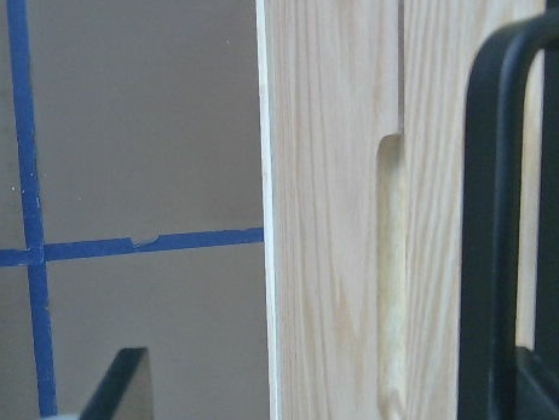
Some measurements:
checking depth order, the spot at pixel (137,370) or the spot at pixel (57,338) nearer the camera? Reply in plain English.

Closer: the spot at pixel (137,370)

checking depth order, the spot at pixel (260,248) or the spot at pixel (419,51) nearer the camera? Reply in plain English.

Closer: the spot at pixel (419,51)

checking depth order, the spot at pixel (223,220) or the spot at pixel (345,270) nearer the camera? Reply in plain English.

Closer: the spot at pixel (345,270)

